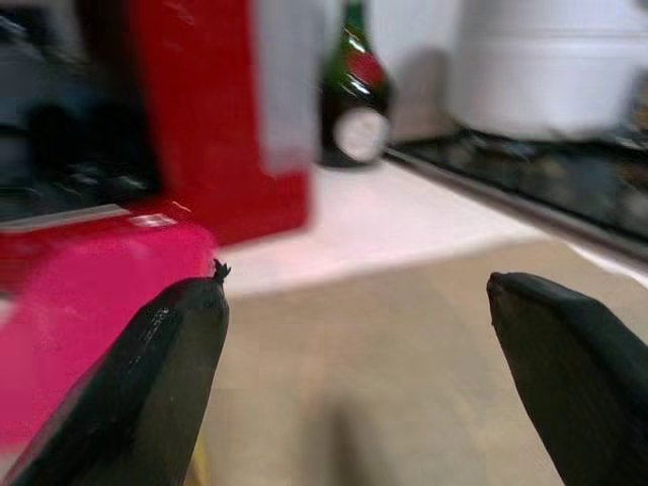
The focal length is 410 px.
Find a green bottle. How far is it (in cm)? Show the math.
Location: (356, 90)
Opposite edges: (322, 83), (389, 84)
Size in pixels = √((389 − 322)² + (84 − 83)²) = 67 px
True size ≈ 7.5 cm
Distance = focal length × true size / size in pixels = 410 × 7.5 / 67 = 45.9 cm
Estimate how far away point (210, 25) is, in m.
0.243
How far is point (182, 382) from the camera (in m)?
0.071
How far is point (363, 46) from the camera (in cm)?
44.1
